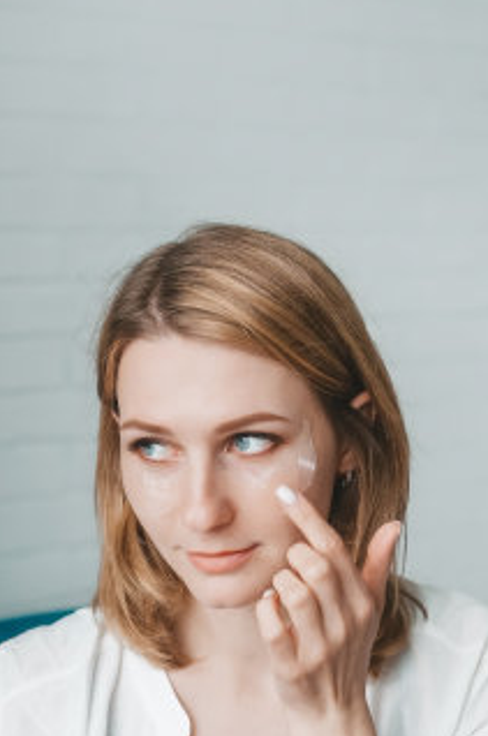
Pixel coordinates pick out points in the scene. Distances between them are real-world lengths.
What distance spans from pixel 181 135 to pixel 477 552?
3.20 feet

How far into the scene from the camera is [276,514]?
100 cm

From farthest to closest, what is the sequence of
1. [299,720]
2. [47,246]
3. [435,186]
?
[435,186] > [47,246] > [299,720]

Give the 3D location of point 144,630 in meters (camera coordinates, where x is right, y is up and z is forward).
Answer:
(-0.10, -0.27, 1.19)

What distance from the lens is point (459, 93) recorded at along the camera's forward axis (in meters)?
2.11

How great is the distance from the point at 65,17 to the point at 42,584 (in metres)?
0.86

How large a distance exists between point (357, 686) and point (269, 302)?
34 centimetres

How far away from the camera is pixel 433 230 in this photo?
210 centimetres

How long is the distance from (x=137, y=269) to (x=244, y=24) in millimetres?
904

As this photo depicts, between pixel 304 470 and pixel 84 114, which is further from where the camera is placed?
pixel 84 114

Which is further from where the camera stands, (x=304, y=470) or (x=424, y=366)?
(x=424, y=366)

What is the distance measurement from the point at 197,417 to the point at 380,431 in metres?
0.25

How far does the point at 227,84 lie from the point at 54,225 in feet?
1.23

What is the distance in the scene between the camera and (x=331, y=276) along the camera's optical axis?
3.58 feet

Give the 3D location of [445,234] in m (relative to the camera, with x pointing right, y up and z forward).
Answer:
(0.37, 0.24, 2.12)

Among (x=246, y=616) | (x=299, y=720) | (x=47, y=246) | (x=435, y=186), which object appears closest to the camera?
(x=299, y=720)

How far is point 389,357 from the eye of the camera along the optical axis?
2.08 m

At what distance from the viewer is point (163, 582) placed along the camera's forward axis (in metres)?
1.19

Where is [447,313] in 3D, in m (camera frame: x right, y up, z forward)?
(0.38, 0.10, 2.13)

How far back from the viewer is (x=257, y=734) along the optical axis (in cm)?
116

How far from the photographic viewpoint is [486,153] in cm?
215

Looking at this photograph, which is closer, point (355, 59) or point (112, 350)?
point (112, 350)

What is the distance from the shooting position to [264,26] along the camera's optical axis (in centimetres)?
191
